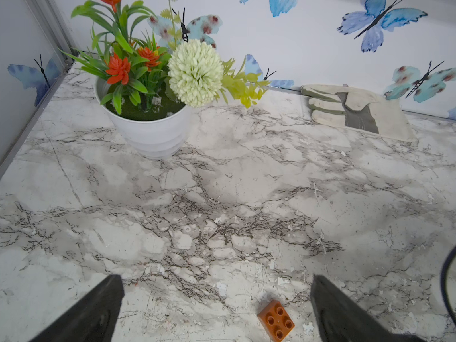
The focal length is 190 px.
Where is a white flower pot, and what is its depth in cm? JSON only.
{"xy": [156, 138], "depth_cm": 26.2}
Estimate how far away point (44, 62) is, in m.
0.411
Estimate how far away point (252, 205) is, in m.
0.322
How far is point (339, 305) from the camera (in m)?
0.072
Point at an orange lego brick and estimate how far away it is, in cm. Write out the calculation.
Location: (278, 324)
Endpoints: (265, 328), (287, 314)
Size in the image = sqrt((287 - 265)^2 + (328 - 314)^2) = 26 px
True size ≈ 3.4 cm
Distance = focal length * true size / size in the image = 190 * 3.4 / 26 = 24.8 cm
